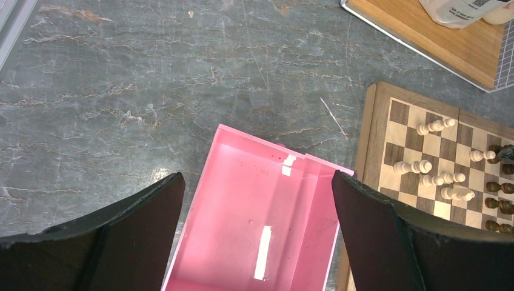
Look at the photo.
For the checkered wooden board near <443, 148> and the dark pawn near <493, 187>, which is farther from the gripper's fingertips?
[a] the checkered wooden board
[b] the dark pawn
[b]
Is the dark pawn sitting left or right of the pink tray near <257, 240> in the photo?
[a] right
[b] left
[a]
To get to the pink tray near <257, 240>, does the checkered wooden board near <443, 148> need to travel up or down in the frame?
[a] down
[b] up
[a]
